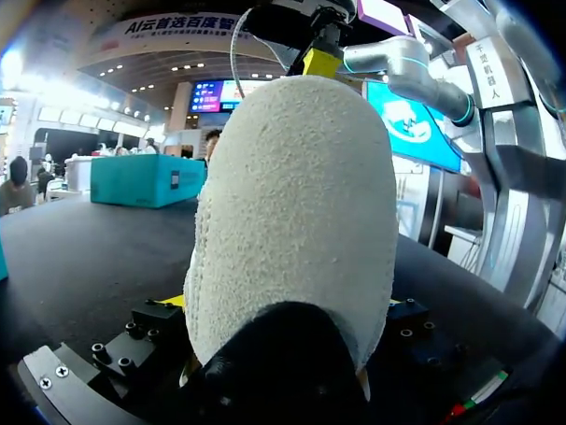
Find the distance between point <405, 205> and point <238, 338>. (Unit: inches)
Roughly 113.9 inches in a straight line.
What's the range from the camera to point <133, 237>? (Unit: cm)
Approximately 23.4 centimetres.
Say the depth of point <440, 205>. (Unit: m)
Looks like 1.510 metres.
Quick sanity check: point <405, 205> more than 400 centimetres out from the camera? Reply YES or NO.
NO
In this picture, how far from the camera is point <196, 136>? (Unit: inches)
I'd estimate 200.2 inches.
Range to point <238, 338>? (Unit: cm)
Approximately 4.4 centimetres.
